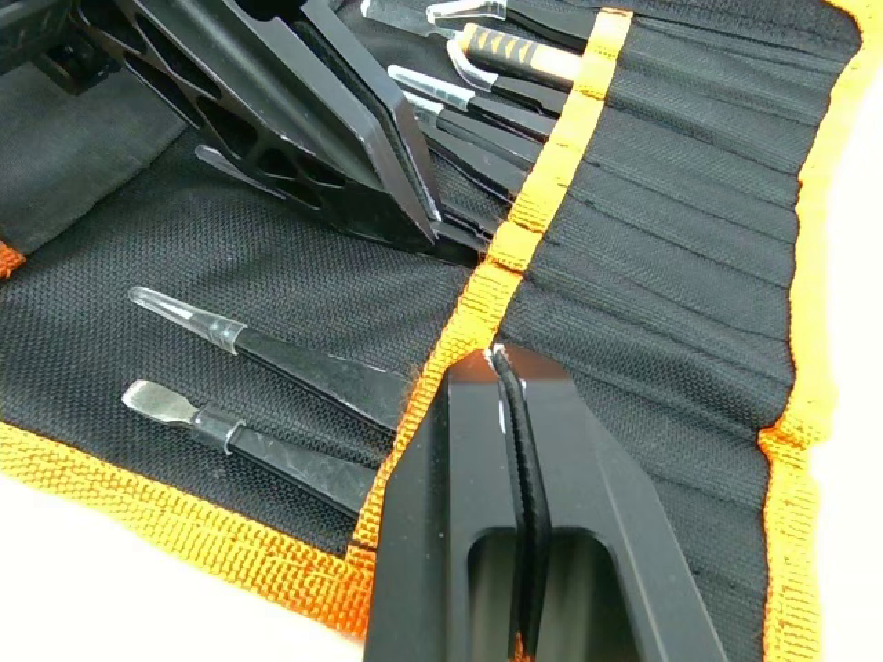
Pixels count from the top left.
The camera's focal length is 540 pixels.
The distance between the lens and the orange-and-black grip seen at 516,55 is 15.2 centimeters.
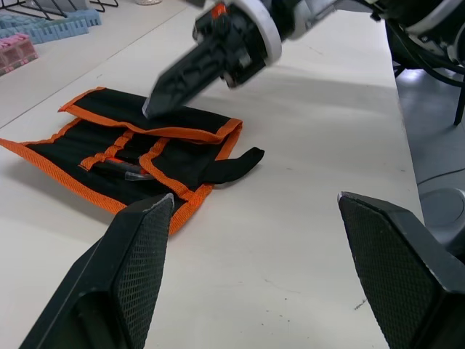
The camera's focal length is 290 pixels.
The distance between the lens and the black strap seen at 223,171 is 22.2 centimeters.
